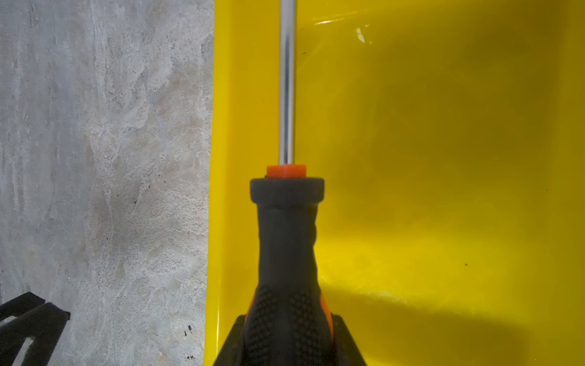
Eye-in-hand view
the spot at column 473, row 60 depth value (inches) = 5.2
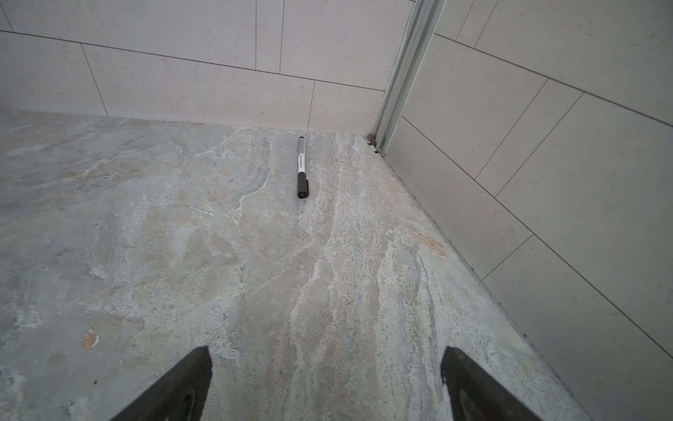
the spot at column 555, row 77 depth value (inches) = 9.2
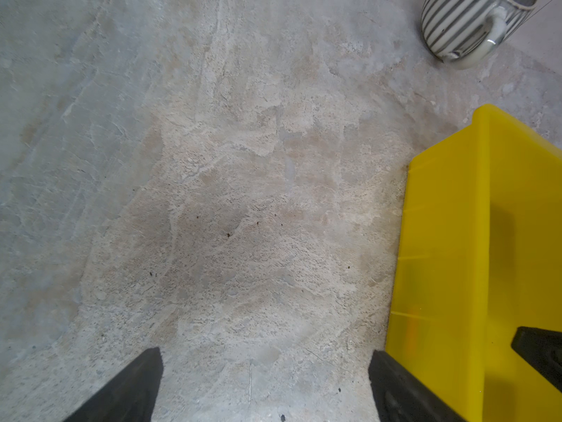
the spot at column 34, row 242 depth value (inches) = 5.3
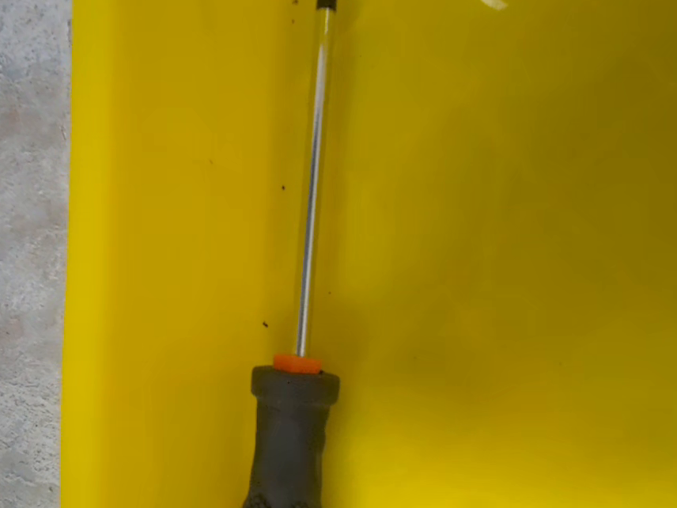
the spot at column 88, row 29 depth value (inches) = 4.4
